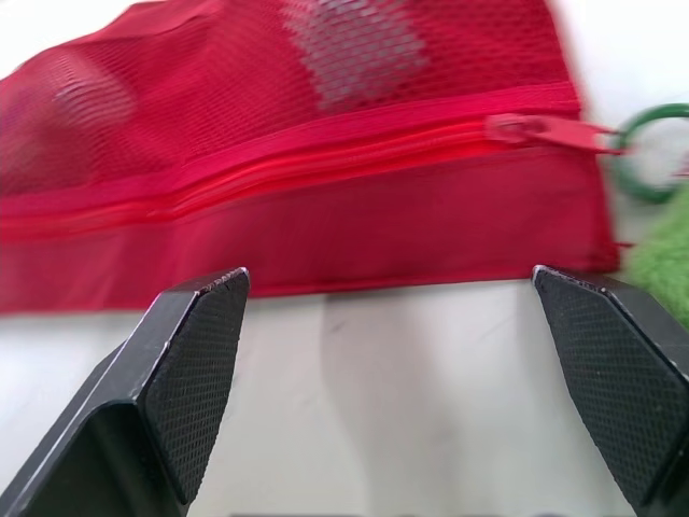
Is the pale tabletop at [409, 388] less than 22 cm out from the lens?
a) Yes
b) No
a) Yes
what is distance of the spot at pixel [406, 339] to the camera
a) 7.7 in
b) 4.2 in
b) 4.2 in
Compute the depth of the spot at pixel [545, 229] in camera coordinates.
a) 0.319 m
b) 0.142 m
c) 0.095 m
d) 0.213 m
c) 0.095 m
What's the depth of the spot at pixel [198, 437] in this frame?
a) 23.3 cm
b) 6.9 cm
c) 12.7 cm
b) 6.9 cm
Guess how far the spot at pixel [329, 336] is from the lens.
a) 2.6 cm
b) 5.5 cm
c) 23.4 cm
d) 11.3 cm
d) 11.3 cm
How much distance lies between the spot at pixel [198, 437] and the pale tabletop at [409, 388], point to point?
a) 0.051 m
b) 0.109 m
a) 0.051 m
